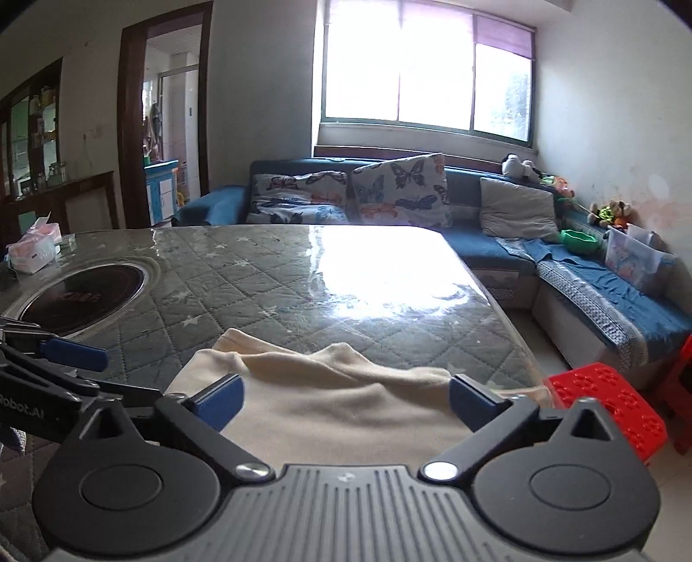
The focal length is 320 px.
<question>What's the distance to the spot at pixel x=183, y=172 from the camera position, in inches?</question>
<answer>147.6</answer>
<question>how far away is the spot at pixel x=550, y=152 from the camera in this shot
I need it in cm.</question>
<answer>225.6</answer>
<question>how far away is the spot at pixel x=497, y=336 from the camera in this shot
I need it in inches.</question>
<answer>12.5</answer>
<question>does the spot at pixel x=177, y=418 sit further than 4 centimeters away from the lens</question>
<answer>Yep</answer>
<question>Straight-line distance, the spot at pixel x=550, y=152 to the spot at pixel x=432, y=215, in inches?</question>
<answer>61.5</answer>
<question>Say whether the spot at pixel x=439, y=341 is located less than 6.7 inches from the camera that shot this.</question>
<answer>Nope</answer>
